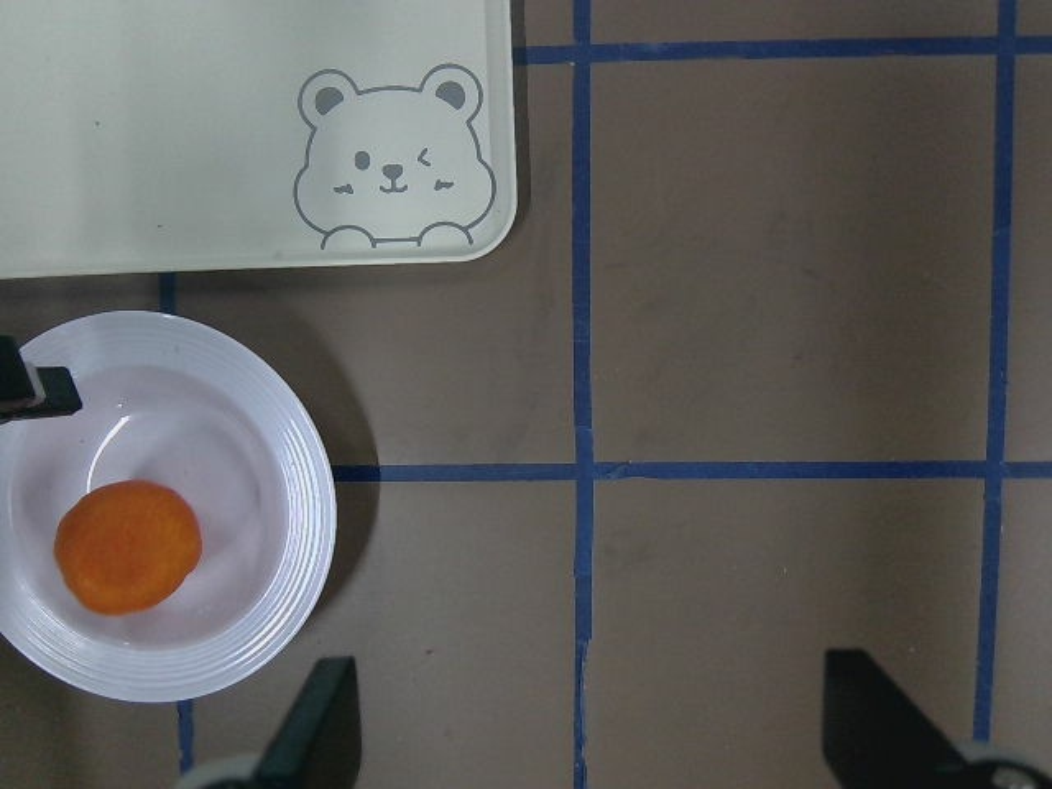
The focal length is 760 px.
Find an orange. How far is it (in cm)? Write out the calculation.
Pixel: (129, 538)
Edges: (100, 489), (157, 602)
Size in the image = sqrt((157 - 100)^2 + (602 - 489)^2) = 127 px
Real size ≈ 6.9 cm
Distance = focal length * real size / size in the image = 760 * 6.9 / 127 = 41.3 cm
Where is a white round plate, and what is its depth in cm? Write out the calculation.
Pixel: (184, 411)
Edges: (167, 316), (167, 699)
Size in the image = 699 - 316 = 383 px
Real size ≈ 22.2 cm
Distance = focal length * real size / size in the image = 760 * 22.2 / 383 = 44.1 cm
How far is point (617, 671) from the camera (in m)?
0.457
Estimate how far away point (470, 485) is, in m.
0.450
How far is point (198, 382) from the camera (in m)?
0.426
